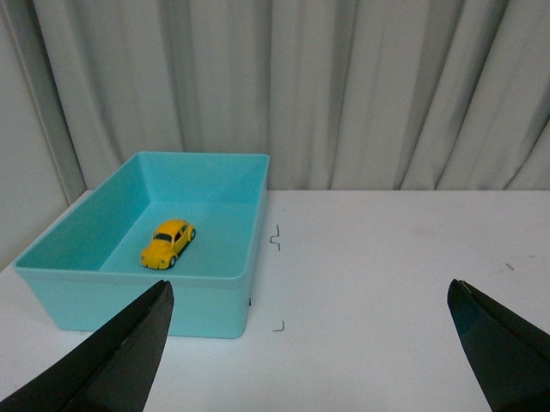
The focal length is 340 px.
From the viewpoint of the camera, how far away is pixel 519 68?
543 mm

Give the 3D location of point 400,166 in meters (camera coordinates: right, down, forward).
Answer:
(0.236, -0.083, 0.645)

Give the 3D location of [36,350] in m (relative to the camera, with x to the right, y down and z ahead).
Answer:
(-0.264, 0.155, 0.376)

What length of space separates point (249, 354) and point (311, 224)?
0.896ft

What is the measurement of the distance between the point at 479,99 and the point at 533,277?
293 millimetres

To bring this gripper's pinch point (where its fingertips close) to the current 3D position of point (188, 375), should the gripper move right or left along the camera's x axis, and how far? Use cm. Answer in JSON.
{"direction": "left", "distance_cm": 9.8}

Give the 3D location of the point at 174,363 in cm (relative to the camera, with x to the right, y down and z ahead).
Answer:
(-10.8, 16.3, 36.5)

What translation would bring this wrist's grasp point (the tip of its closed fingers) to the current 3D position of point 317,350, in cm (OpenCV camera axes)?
(3.9, 13.4, 27.9)

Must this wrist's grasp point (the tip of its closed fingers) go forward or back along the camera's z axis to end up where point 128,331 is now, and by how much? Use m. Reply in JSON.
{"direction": "back", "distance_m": 0.025}

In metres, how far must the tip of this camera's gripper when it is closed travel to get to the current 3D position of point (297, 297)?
0.357

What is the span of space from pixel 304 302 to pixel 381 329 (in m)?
0.098

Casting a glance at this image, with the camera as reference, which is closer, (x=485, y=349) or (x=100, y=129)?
(x=485, y=349)

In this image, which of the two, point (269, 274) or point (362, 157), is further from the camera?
point (362, 157)

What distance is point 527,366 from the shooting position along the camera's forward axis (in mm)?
74

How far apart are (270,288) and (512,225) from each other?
45.4cm

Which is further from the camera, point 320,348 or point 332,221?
point 332,221

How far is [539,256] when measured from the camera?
0.523 metres

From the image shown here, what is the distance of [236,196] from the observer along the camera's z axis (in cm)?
61.8

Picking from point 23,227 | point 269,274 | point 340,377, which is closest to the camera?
point 340,377

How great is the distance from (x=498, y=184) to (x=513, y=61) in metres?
0.234

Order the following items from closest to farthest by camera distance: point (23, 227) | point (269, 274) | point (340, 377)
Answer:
point (340, 377) → point (269, 274) → point (23, 227)

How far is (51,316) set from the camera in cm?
38.2

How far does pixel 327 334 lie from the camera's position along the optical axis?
40.0 centimetres

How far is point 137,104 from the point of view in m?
0.565

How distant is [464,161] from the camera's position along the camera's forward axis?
0.639 meters

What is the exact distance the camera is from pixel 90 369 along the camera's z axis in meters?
0.066

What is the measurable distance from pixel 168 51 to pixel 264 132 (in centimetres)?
19.5
